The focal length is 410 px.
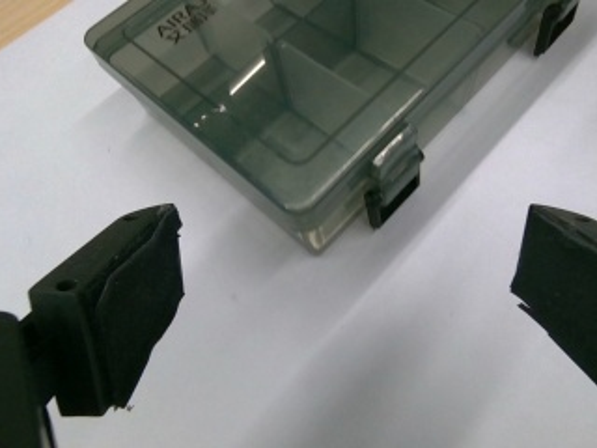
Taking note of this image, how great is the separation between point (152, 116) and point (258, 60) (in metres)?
0.08

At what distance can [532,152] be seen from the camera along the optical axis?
0.544 ft

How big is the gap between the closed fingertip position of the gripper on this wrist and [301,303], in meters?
0.05

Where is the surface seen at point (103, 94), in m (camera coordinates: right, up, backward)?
(-0.105, 0.070, -0.225)

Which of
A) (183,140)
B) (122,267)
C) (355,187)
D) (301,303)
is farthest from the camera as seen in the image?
(183,140)

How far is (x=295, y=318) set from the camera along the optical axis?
0.15 m

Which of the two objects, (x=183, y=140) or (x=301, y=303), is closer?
(x=301, y=303)

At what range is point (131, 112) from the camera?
8.45 inches

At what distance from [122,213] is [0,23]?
9.04 inches

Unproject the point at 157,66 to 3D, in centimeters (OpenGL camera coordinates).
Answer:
(-5.6, 6.3, -16.4)

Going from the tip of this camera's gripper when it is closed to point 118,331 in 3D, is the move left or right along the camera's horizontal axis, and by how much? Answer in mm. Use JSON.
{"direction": "left", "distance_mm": 48}

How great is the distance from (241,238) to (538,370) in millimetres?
121

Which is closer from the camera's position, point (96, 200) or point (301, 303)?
point (301, 303)

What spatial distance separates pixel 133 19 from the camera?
6.99 inches

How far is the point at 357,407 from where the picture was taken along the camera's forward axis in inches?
5.39

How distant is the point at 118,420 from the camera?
5.89 inches

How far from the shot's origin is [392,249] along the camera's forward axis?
158 millimetres

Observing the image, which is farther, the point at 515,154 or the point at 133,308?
the point at 515,154

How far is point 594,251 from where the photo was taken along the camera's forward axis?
0.234 feet

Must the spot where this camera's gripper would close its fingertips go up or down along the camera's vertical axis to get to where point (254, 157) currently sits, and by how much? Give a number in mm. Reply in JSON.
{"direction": "up", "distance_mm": 29}

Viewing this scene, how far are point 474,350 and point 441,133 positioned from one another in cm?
9.3

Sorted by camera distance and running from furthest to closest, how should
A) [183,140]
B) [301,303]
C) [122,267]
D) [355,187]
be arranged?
[183,140] → [301,303] → [355,187] → [122,267]

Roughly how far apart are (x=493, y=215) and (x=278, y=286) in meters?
0.09

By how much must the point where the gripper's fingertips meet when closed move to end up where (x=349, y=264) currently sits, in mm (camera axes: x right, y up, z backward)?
(4, -8, -46)

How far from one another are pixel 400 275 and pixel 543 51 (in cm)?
12.7

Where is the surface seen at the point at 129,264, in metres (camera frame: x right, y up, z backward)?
(-0.032, -0.008, -0.078)

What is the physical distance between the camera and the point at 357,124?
132mm
